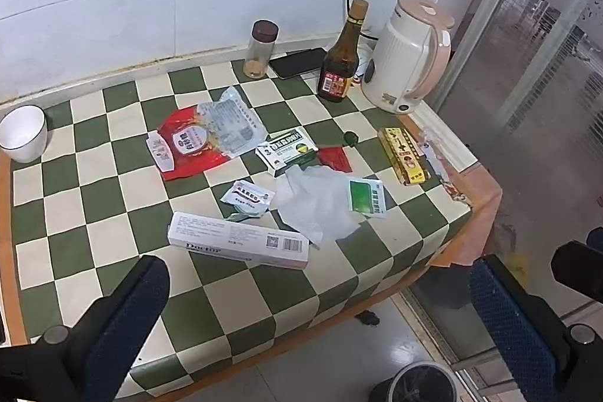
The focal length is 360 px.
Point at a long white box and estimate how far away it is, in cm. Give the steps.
Position in the image: (238, 241)
Edge pixels: (235, 259), (242, 222)
Span in the image = √((242 - 235)² + (259 - 222)²) = 38 px
Real span ≈ 5.5 cm
Distance from the camera = focal length · real span / span in the image = 360 · 5.5 / 38 = 52.1 cm
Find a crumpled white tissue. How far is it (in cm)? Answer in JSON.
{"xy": [319, 202], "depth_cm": 60.8}
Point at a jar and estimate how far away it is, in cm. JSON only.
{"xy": [262, 49], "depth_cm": 74.2}
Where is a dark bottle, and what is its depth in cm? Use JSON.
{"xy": [343, 58], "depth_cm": 72.4}
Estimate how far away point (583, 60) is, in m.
0.60
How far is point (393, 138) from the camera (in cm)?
74.7
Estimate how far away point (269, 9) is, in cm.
76.2
